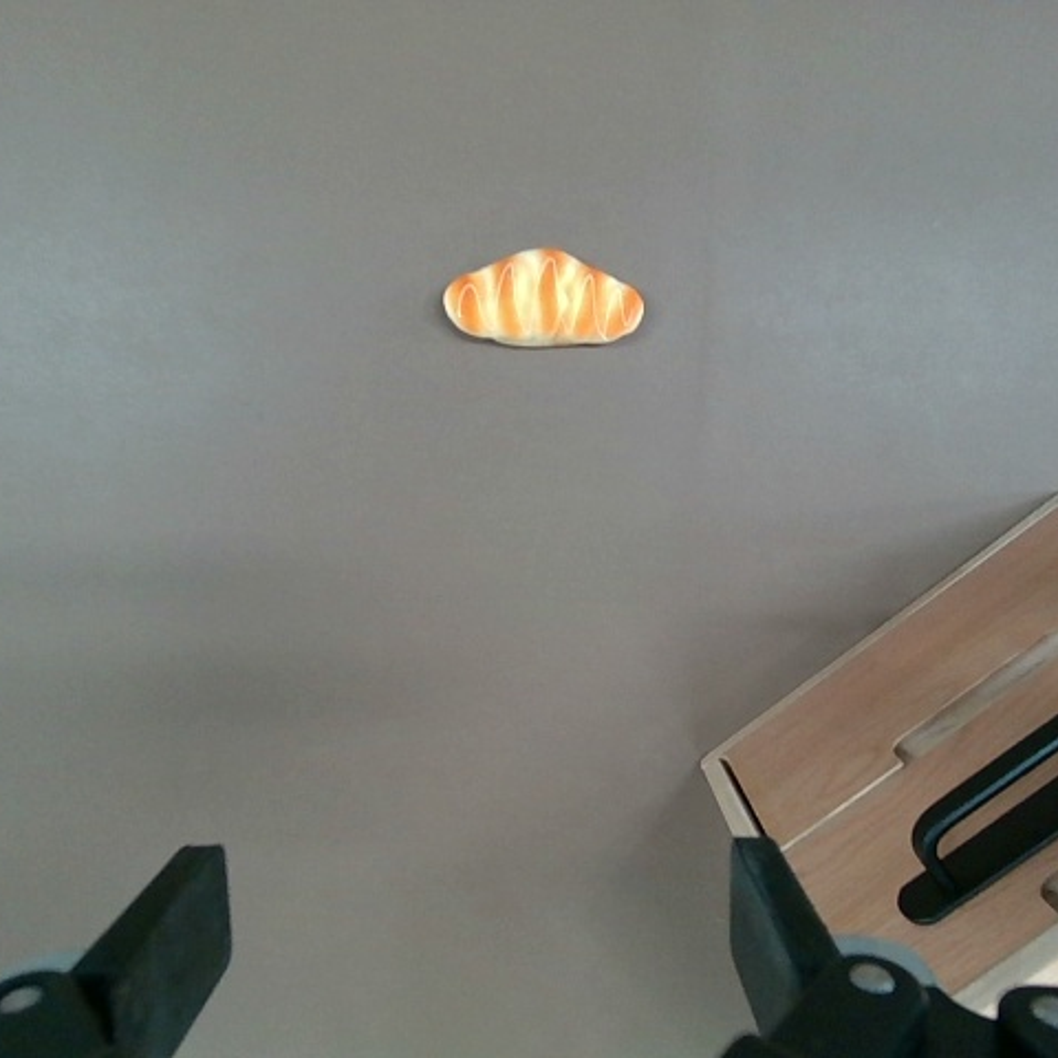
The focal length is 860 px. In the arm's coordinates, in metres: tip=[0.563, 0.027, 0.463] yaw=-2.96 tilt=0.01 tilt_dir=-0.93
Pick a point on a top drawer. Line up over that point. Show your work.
Top drawer: pixel (975, 719)
Spot straight below the gripper: (518, 513)
Error right in the image ≈ 0.249 m
Error up in the image ≈ -0.093 m
Image right, in the arm's axes = (cos(yaw), sin(yaw)) = (cos(-2.96), sin(-2.96)) = (-0.984, -0.181)
Image up, in the arm's axes = (-sin(yaw), cos(yaw)) = (0.181, -0.984)
Move = error right * image right + error up * image up = 0.249 * (-0.984, -0.181) + (-0.093) * (0.181, -0.984) = (-0.262, 0.046) m
Goal = tip + move = (0.563, 0.027) + (-0.262, 0.046) = (0.301, 0.073) m
Length of the move = sqrt((-0.262)^2 + 0.046^2) = 0.266 m
Lined up already (within 0.02 m)? 0.266 >= 0.02, so no
